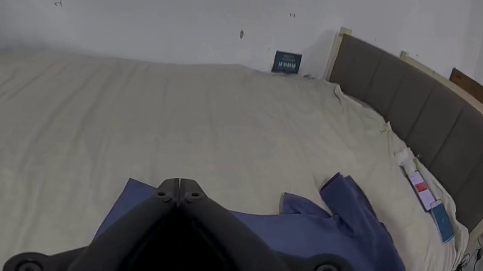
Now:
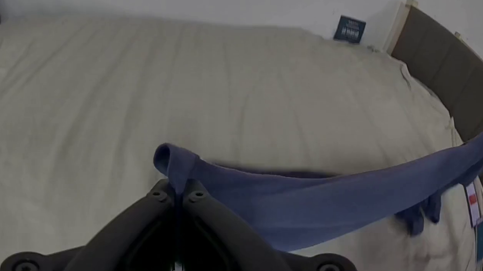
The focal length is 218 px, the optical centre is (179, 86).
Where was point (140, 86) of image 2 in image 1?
[96, 103]
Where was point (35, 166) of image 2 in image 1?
[16, 147]
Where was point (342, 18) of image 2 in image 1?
[278, 53]
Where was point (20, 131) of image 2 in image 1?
[6, 127]
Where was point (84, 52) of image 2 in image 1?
[57, 79]
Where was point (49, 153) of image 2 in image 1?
[27, 140]
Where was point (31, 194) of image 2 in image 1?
[11, 164]
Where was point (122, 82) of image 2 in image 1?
[83, 100]
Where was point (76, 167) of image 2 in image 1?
[45, 148]
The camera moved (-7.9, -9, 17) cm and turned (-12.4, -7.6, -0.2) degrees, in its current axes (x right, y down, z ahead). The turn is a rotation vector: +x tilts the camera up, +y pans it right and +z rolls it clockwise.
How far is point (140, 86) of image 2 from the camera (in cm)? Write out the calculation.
Same point in image 1: (96, 103)
Lens distortion: small
Without the rotation = (96, 103) rotated by (12.4, 7.6, 0.2) degrees = (127, 56)
Disparity in y = 56 - 86 = -30 px
Pixels from centre = 56 - 86 = -30 px
Depth = (focal length * move down - pixels from centre * move ahead) / disparity = (218 * (-9) - (-30) * 17) / (-30) = (-1962 - (-510)) / (-30) = -1452 / (-30) = 48.4 cm
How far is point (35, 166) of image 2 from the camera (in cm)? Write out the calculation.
Same point in image 1: (16, 147)
Lens distortion: too large to triangulate
Depth by eye ~ 30.6 cm
